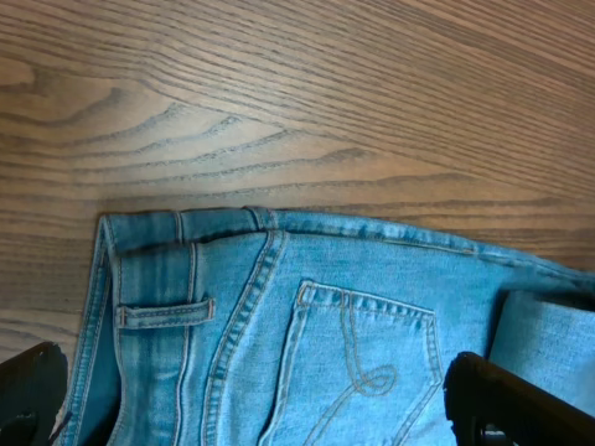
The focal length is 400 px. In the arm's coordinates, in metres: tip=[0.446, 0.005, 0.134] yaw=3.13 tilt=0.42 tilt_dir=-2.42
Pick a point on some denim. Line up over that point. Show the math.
Denim: at (280, 322)
Where the gripper would land: (185, 253)
Gap right in the picture ≈ 0.055 m
Gap up in the picture ≈ -0.047 m
Picture right, in the arm's axes = (cos(yaw), sin(yaw)) = (cos(3.13), sin(3.13)) = (-1.000, 0.012)
Picture up, in the arm's axes = (-sin(yaw), cos(yaw)) = (-0.012, -1.000)
Move = gap right × picture right + gap up × picture up = 0.055 × (-1.000, 0.012) + (-0.047) × (-0.012, -1.000) = (-0.054, 0.048) m
New position = tip + move = (0.446, 0.005) + (-0.054, 0.048) = (0.392, 0.053) m
Distance to move = √((-0.054)² + 0.048²) = 0.072 m
Lined up before the move (within 0.02 m)? 0.072 ≥ 0.02, so no
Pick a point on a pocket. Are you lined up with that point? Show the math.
Pocket: at (361, 371)
Where the gripper would land: (185, 253)
Gap right in the picture ≈ 0.117 m
Gap up in the picture ≈ -0.095 m
Picture right, in the arm's axes = (cos(yaw), sin(yaw)) = (cos(3.13), sin(3.13)) = (-1.000, 0.012)
Picture up, in the arm's axes = (-sin(yaw), cos(yaw)) = (-0.012, -1.000)
Move = gap right × picture right + gap up × picture up = 0.117 × (-1.000, 0.012) + (-0.095) × (-0.012, -1.000) = (-0.116, 0.096) m
New position = tip + move = (0.446, 0.005) + (-0.116, 0.096) = (0.330, 0.101) m
Distance to move = √((-0.116)² + 0.096²) = 0.151 m
Lined up (within 0.02 m)? 0.151 ≥ 0.02, so no
